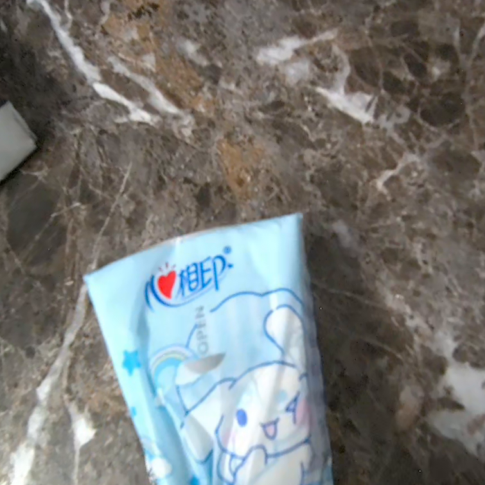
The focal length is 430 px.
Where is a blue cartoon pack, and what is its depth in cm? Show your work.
Pixel: (205, 315)
Opposite edges: (139, 437), (323, 397)
Span in pixels = √((323 - 139)² + (437 - 397)²) = 188 px
Actual span ≈ 4.0 cm
Depth = focal length · actual span / span in pixels = 430 · 4.0 / 188 = 9.1 cm
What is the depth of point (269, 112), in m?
0.141
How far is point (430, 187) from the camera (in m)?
0.130
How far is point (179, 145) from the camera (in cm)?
14.2
